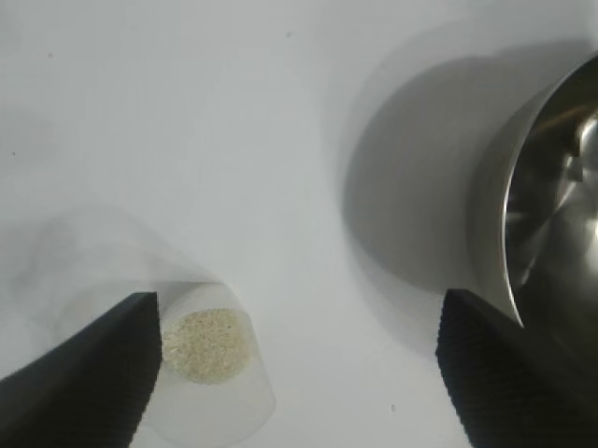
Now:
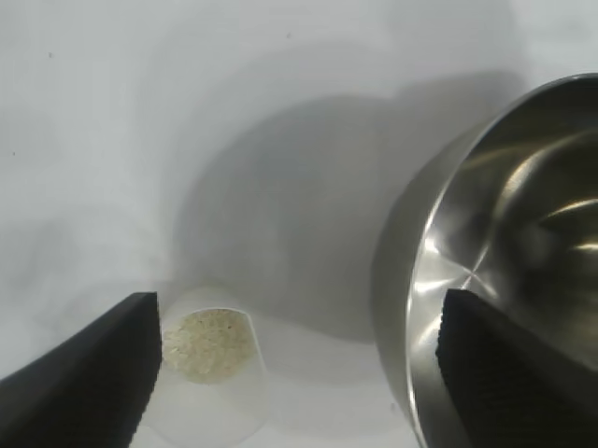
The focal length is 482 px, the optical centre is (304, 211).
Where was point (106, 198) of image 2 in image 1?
[105, 197]
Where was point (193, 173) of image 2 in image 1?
[193, 172]
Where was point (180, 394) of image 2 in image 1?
[180, 394]
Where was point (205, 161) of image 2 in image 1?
[204, 160]
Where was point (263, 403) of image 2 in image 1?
[263, 403]
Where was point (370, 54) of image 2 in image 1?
[370, 53]
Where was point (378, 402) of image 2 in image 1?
[379, 403]
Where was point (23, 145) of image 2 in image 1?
[23, 143]
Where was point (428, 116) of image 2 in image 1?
[429, 115]
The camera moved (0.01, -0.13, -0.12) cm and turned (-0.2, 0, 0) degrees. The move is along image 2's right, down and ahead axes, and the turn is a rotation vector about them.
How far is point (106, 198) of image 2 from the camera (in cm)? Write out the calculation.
In image 1: (105, 197)
Lens distortion: small
Without the rotation = (105, 197) rotated by (0.2, 0, 0) degrees = (105, 195)
Shift in y = 195 - 198 = -3 px, too small to triangulate
Estimated depth ≈ 29.8 cm
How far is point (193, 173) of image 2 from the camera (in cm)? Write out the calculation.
In image 1: (193, 172)
Lens distortion: small
Without the rotation = (193, 172) rotated by (0.2, 0, 0) degrees = (193, 170)
Shift in y = 170 - 173 = -3 px, too small to triangulate
Estimated depth ≈ 30.9 cm
